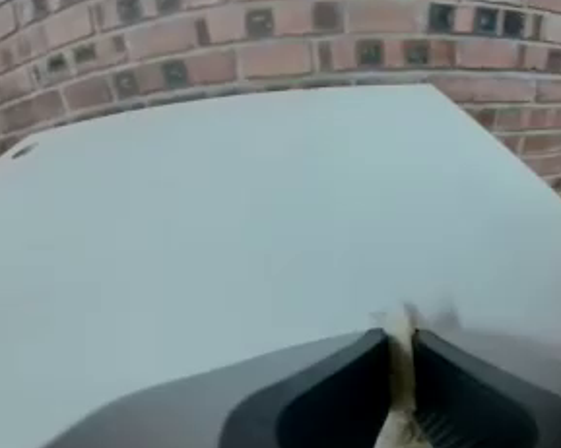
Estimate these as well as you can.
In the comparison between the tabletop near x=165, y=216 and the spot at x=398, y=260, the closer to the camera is the spot at x=398, y=260.
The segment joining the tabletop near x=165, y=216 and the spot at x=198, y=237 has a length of 5 cm.
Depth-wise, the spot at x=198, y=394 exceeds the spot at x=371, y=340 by 3 cm.
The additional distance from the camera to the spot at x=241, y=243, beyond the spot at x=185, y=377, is 6 cm.
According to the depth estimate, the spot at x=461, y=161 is 21 cm from the camera.
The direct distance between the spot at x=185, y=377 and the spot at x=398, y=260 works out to 12 cm.
